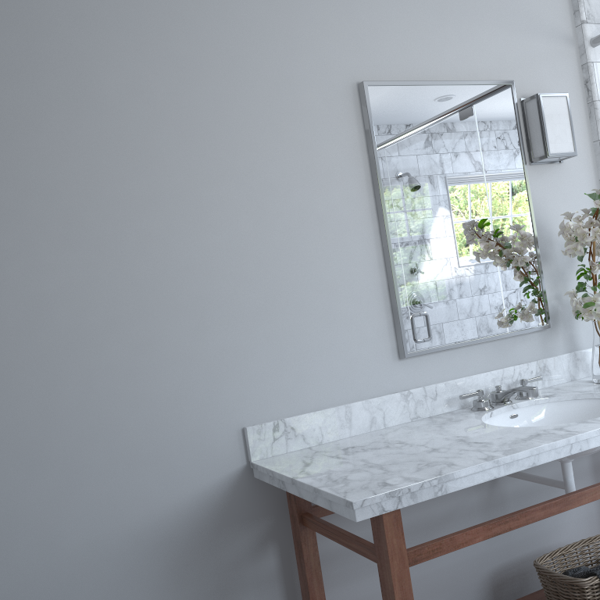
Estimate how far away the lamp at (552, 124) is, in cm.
273.5
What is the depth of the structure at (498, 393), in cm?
249.1
